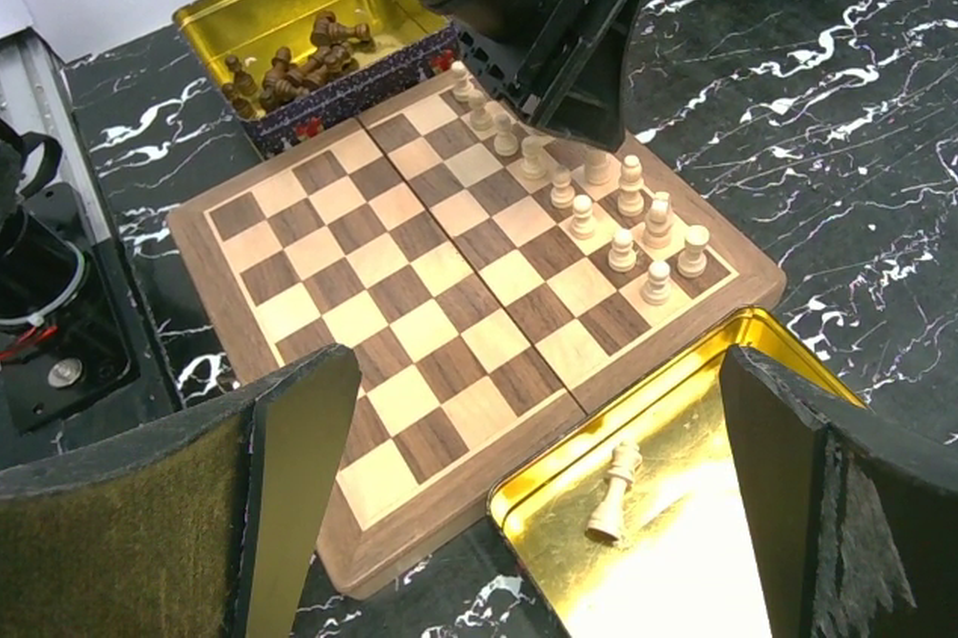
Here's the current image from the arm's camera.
Q1. Say whether the arm needs to shift left or right to align with the board @ <325, 263>. Tell me briefly.
A1. Confirmed: left.

Q2. Say whether the arm needs to shift left or right to align with the gold tray @ <659, 584>. Tell me briefly.
A2. Confirmed: right.

Q3. Say whether the arm needs to shift left or right to align with the pawn @ <584, 206>. Tell me briefly.
A3. Confirmed: right.

Q4. Does the TCP fall short of the board @ <325, 263> after 90 mm along its heading?
A4. Yes

Q5. How far does the hand have to reach forward to get level with the gold tray @ <659, 584>, in millimetres? Tell me briefly.
A5. 6 mm along the approach axis.

Q6. Along the viewing direction, how far away is the pawn @ <584, 206>, in millimetres? Tell me briefly.
A6. Maybe 382 mm.

